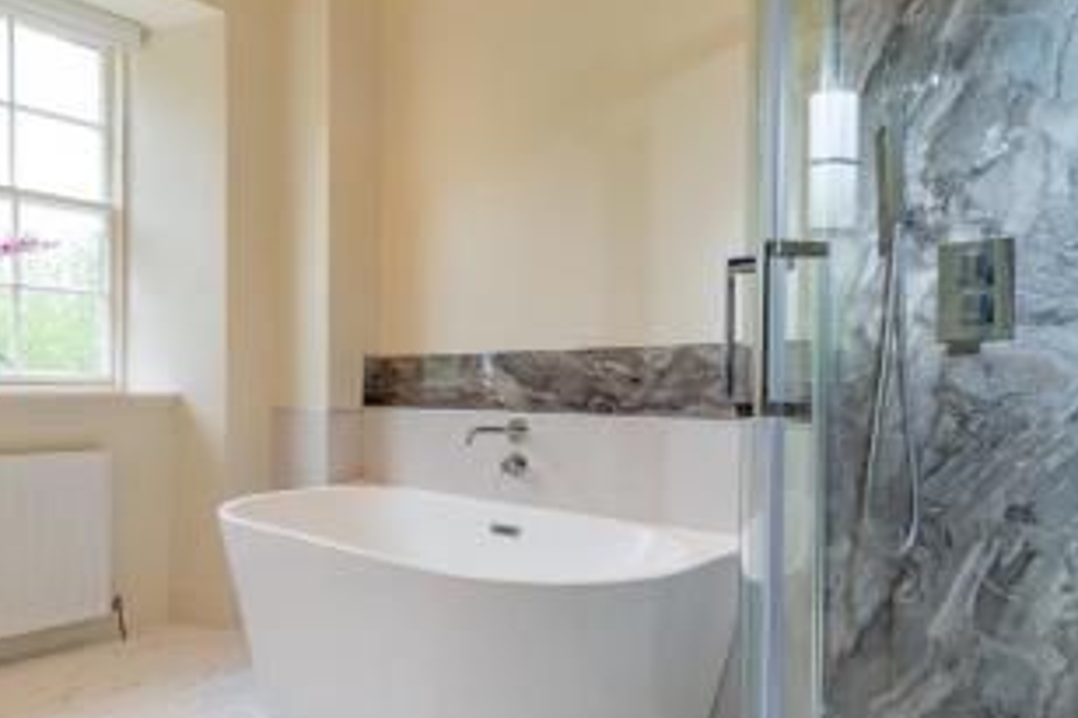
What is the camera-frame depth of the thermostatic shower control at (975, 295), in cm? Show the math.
Opposite edges: (975, 238), (975, 353)
True size parallel to the image plane ≈ 24.3 cm
Apparent size = 353 - 238 = 115 px
Focal length ≈ 810 px
Distance = focal length × true size / apparent size = 810 × 24.3 / 115 = 171.2 cm
